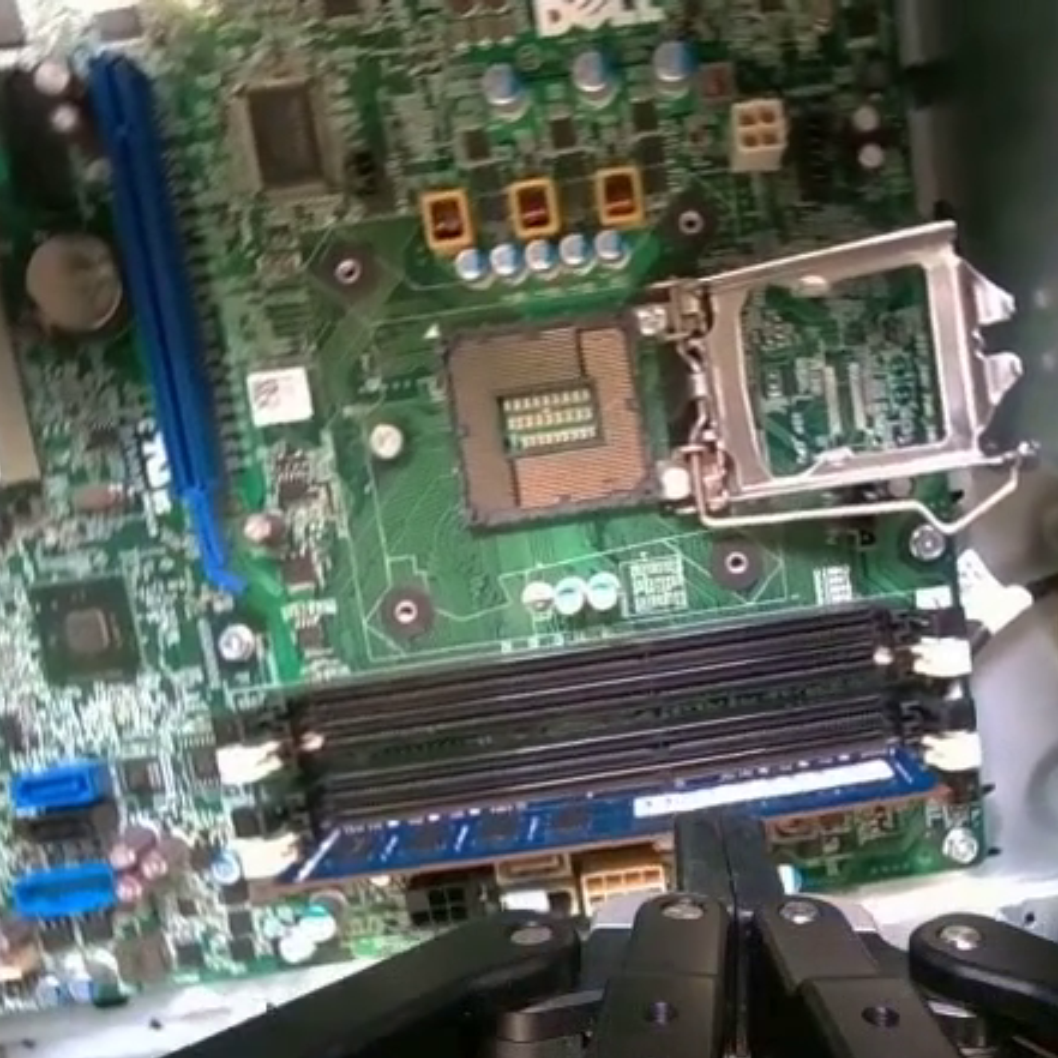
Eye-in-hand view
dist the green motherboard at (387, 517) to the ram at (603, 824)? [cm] Roughly 8.3 cm
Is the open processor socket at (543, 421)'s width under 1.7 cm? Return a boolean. False
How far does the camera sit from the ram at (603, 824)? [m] Roughly 0.192 m
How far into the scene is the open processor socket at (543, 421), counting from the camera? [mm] Roughly 209 mm
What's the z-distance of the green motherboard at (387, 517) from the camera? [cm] Roughly 21.1 cm
